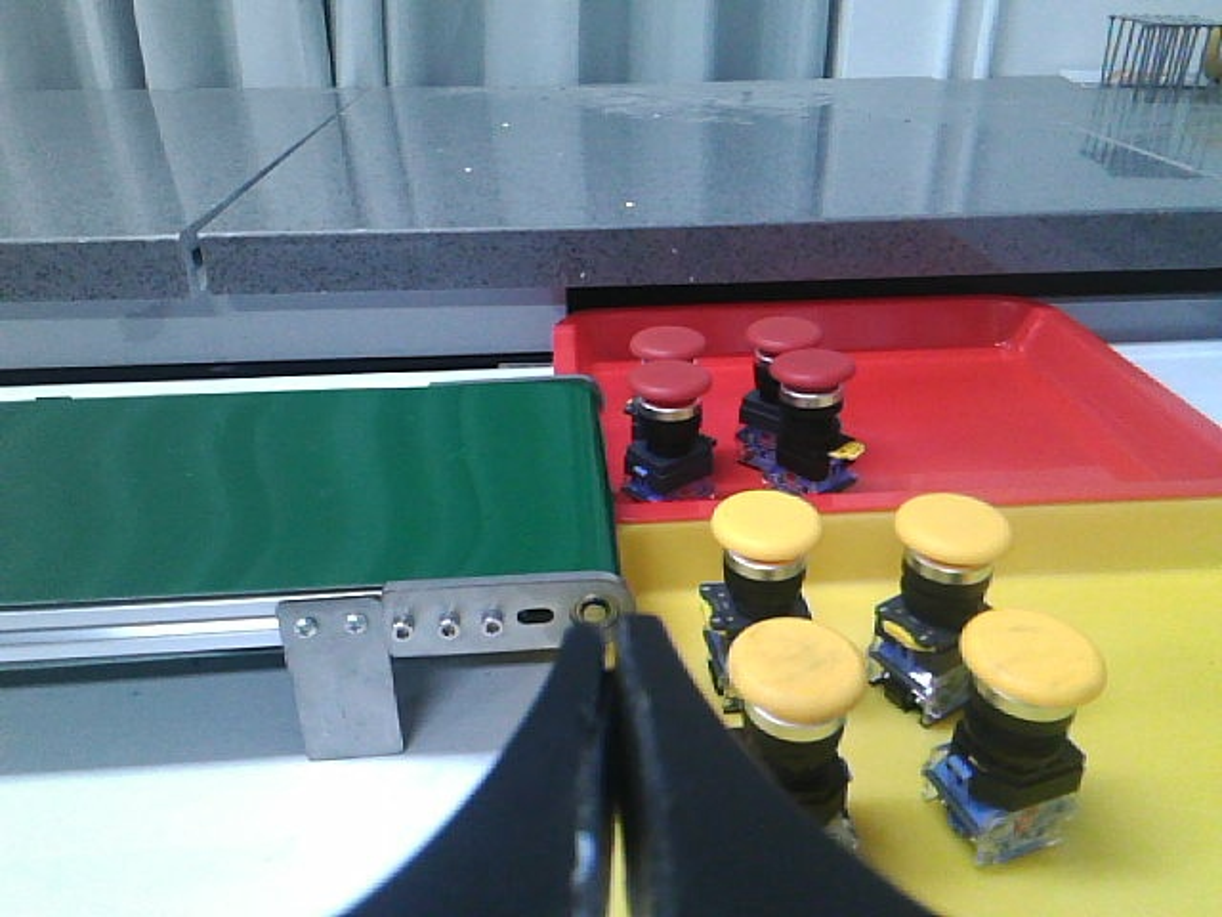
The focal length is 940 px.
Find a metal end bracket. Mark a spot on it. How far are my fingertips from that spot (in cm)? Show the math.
Where the fingertips would meet: pixel (629, 694), depth ≈ 11.7 cm
Metal end bracket: pixel (344, 667), depth ≈ 31.2 cm
Ahead = object depth - fingertip depth = 31.2 - 11.7 = 19.5 cm
Right of the fingertips ≈ -8.9 cm
Down from the fingertips ≈ 4.4 cm
Straight-line distance = sqrt(ahead^2 + right^2 + down^2) = sqrt(19.5^2 + (-8.9)^2 + 4.4^2) = 21.9 cm
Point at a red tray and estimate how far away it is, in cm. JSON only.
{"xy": [993, 409], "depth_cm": 55.3}
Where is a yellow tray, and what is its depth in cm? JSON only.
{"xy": [1146, 631], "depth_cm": 38.1}
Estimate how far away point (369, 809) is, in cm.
31.3
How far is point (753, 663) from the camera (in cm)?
25.7
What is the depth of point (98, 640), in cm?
30.1
